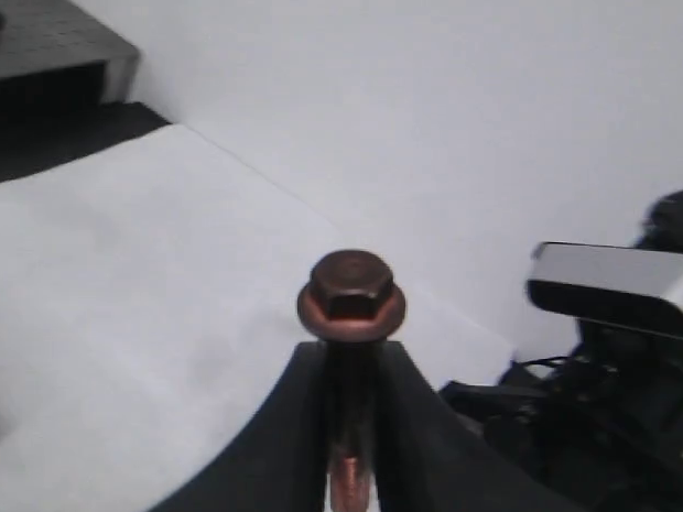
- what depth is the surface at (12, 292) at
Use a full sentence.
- The picture puts the surface at (12, 292) at a depth of 18.1 in.
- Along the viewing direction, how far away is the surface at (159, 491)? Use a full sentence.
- Along the camera's viewing axis, the surface at (159, 491) is 16.1 in out.
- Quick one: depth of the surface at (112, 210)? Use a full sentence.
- In this image, the depth of the surface at (112, 210) is roughly 22.2 in.
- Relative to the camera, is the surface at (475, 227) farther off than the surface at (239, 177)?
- No.
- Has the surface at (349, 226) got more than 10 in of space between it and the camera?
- Yes.
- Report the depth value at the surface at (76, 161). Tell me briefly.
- The depth of the surface at (76, 161) is 22.9 in.
